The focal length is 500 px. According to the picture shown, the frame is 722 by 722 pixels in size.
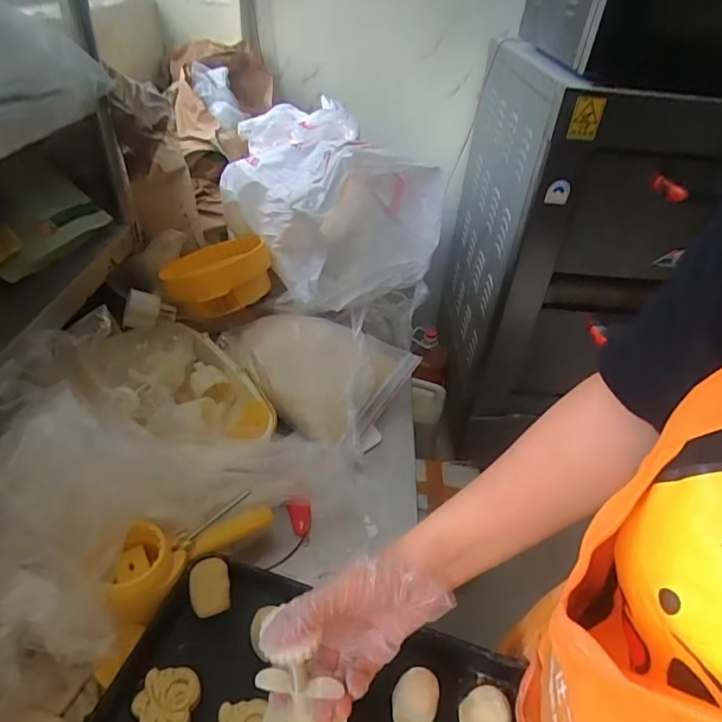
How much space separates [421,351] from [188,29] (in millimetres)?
1388

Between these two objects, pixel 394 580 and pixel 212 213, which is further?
pixel 212 213

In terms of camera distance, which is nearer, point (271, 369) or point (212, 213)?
point (271, 369)

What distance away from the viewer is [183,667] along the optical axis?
507mm

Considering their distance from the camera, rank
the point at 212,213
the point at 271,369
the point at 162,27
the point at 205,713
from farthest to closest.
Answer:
the point at 162,27 > the point at 212,213 > the point at 271,369 > the point at 205,713

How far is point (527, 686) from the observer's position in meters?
0.47

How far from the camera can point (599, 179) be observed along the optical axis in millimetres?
1093

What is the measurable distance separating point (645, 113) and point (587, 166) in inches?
5.29

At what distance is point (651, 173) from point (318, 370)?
2.841ft

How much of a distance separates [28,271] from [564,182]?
1017mm

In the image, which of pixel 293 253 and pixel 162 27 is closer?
pixel 293 253

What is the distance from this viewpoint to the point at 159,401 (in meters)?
0.73

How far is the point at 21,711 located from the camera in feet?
1.52

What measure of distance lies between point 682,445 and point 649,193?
1089 mm

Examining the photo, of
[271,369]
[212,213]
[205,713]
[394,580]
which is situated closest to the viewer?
[394,580]

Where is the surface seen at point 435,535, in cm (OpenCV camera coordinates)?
(6.0, 14.0, 40.4)

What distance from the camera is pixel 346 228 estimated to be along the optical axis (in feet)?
3.36

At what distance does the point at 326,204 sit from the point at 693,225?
88.4 cm

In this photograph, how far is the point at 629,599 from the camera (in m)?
0.28

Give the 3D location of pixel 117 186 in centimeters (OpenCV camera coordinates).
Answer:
(-41.8, -30.1, 86.4)

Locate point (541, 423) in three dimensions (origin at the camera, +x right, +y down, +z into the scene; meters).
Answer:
(0.153, 0.053, 0.426)

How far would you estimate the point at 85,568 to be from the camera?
0.51m

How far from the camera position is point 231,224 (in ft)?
3.35
